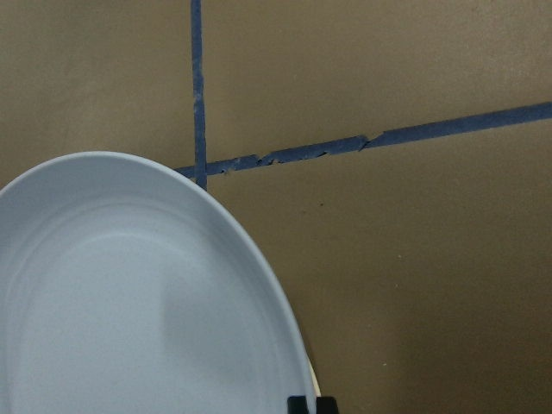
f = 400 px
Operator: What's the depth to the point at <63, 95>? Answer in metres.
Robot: Roughly 0.383m
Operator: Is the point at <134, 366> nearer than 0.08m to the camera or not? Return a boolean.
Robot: False
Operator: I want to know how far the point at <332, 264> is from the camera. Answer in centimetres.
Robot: Roughly 26.3cm
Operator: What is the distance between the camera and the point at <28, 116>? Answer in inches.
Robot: Roughly 15.6in
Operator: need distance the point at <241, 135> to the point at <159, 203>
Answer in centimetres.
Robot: Roughly 12.3cm
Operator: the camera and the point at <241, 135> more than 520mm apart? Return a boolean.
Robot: False
